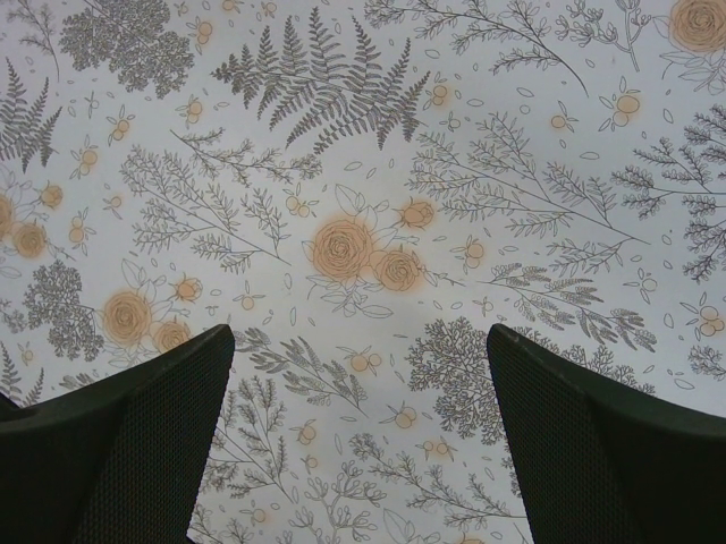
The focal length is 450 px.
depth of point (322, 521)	30 cm.
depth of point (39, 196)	35 cm.
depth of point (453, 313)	29 cm.
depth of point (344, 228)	31 cm.
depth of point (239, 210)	32 cm.
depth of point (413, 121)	30 cm.
